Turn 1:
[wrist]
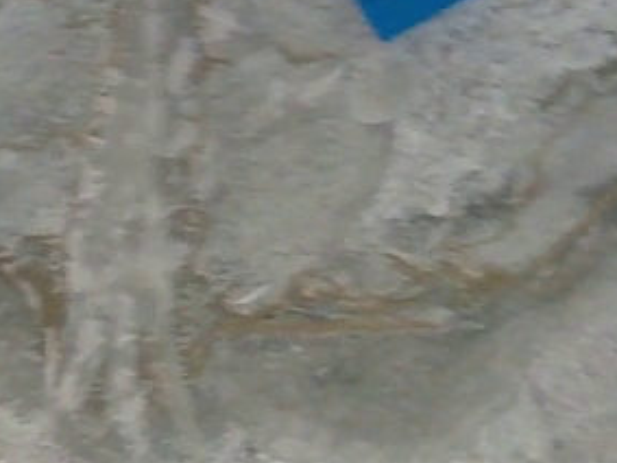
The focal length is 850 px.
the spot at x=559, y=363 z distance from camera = 195 millimetres
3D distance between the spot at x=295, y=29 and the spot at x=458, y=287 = 83 millimetres
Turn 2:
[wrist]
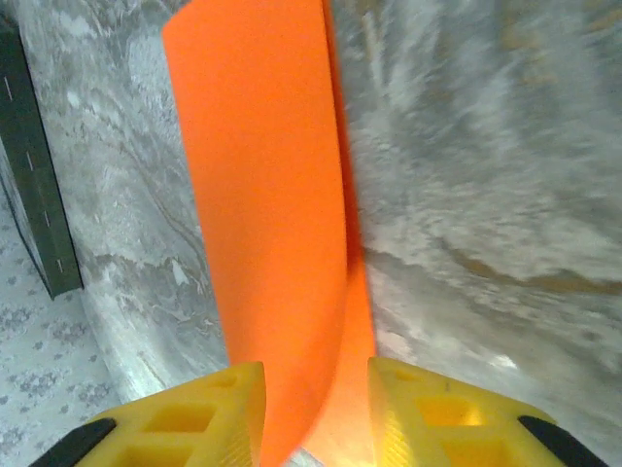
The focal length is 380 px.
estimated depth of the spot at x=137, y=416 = 65 millimetres
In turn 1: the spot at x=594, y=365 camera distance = 192 millimetres
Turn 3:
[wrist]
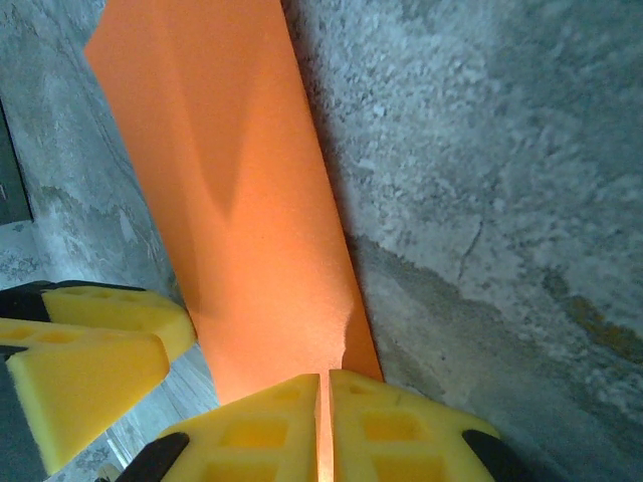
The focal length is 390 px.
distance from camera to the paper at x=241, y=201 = 99 millimetres
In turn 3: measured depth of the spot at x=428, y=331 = 69 millimetres
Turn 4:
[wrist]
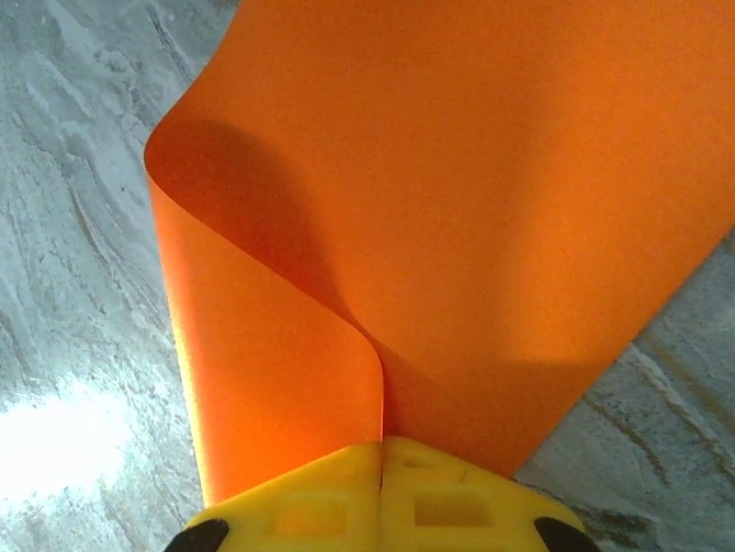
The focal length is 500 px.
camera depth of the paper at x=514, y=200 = 79 millimetres
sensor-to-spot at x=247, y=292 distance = 106 millimetres
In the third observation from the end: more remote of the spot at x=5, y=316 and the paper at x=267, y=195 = The spot at x=5, y=316
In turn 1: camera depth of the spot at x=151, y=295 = 232 millimetres
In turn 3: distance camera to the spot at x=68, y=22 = 164 millimetres
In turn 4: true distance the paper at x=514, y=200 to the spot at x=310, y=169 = 40 millimetres
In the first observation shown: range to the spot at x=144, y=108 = 245 millimetres
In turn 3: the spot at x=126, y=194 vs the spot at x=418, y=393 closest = The spot at x=418, y=393
